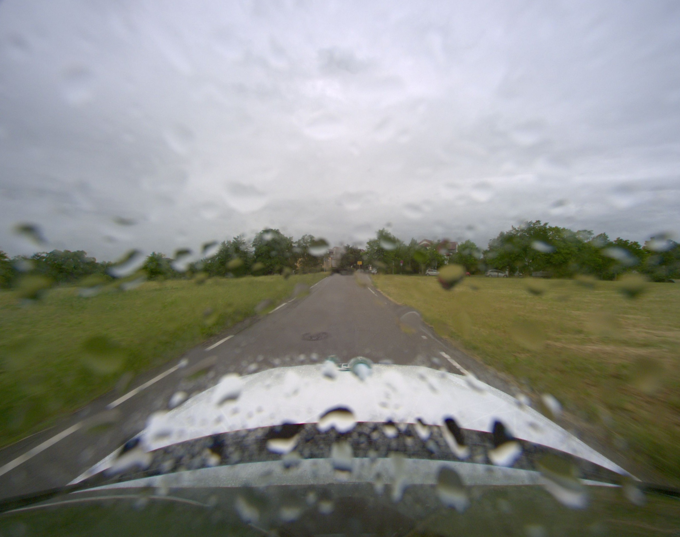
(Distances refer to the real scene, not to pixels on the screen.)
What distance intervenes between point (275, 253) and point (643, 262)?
63.9 m

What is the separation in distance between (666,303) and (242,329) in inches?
662

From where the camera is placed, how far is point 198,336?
5.86 metres

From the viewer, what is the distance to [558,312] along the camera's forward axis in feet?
25.3

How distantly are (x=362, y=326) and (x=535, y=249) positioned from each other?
171ft

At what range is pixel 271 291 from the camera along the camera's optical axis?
38.7ft

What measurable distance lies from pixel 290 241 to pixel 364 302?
5419 cm

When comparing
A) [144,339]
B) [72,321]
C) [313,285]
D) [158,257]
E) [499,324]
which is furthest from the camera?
[158,257]

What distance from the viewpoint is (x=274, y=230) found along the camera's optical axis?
187 feet

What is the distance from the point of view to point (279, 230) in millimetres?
56987

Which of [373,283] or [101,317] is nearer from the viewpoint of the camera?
[101,317]

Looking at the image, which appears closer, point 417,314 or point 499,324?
point 499,324

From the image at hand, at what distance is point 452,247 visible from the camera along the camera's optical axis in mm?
75740

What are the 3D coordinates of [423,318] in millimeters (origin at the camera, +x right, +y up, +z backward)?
(2336, -1521, -7533)

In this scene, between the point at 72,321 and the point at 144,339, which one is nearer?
the point at 144,339

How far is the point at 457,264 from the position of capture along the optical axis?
195 feet

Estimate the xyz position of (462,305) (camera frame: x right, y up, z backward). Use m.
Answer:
(4.37, -1.40, -9.42)

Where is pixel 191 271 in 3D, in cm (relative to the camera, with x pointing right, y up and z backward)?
(-3050, -83, -5061)

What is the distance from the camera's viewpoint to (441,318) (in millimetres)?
7315

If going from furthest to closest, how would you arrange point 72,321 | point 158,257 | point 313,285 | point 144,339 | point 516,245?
point 158,257 → point 516,245 → point 313,285 → point 72,321 → point 144,339

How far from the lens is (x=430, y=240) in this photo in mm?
79930

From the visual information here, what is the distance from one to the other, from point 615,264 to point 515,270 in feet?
64.9

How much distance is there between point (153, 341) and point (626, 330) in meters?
9.71
